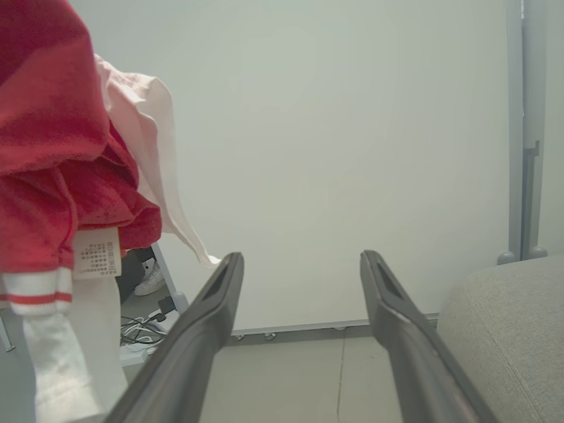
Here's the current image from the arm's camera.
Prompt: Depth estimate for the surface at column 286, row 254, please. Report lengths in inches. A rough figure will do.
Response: 31 in

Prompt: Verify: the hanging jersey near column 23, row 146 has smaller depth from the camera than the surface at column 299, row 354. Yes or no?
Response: yes

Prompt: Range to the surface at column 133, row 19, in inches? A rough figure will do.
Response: 26 in

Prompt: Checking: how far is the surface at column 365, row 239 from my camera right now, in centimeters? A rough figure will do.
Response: 73 cm

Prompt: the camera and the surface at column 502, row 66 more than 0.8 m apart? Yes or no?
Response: no

